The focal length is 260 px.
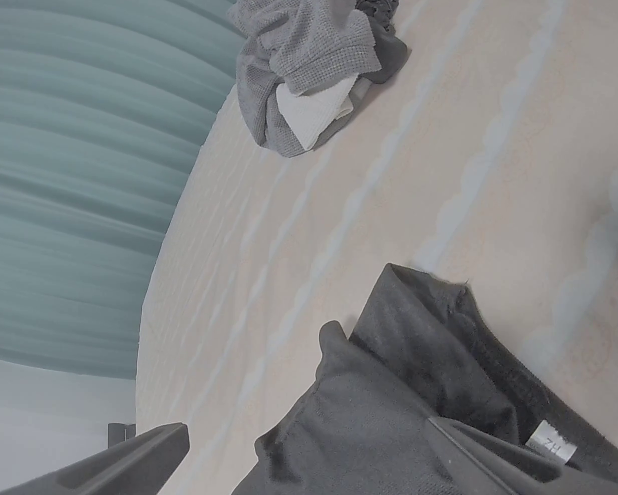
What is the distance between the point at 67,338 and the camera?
1.507 m

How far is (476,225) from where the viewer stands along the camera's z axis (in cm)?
12.7

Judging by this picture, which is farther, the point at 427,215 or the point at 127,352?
the point at 127,352

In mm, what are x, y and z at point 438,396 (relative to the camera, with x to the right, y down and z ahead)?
(61, 66, 100)

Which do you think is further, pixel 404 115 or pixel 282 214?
pixel 282 214

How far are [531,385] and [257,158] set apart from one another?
42.8 centimetres

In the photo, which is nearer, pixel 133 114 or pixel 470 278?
pixel 470 278

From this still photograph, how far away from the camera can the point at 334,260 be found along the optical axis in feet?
0.664

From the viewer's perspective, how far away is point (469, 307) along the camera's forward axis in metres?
0.114

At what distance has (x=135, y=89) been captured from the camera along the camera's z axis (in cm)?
106.8

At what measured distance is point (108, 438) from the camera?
4.777 ft

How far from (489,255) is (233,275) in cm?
30.1

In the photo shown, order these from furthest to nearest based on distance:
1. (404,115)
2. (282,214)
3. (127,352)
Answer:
(127,352), (282,214), (404,115)

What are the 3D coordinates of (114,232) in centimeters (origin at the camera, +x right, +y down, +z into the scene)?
(-118.5, -13.6, 137.1)

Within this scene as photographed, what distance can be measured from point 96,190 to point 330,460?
5.546 ft

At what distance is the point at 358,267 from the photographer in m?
0.182

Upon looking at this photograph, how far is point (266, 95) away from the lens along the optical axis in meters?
0.300

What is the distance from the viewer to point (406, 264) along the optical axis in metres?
0.153

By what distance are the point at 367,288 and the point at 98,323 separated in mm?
2256

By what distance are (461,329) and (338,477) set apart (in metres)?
0.112

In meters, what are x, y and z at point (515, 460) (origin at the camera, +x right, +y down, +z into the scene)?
(0.057, 0.053, 0.043)

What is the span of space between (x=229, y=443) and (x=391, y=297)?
254mm

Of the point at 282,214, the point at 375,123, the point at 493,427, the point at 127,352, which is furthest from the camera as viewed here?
the point at 127,352
